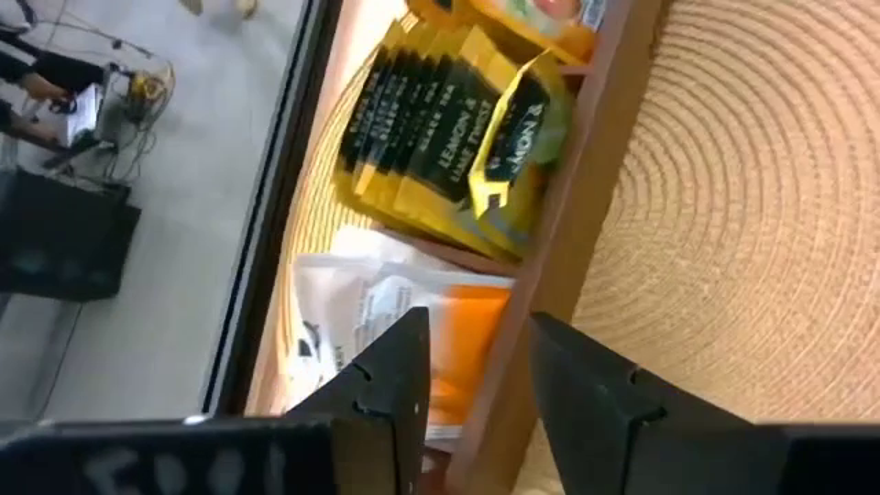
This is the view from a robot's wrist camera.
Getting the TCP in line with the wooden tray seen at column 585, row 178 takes 4.2 centimeters to the right and 2.5 centimeters up.
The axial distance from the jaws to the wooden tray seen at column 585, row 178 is 6.8 centimeters.
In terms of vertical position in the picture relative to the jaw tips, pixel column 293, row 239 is further up.
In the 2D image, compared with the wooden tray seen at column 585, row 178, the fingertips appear lower.
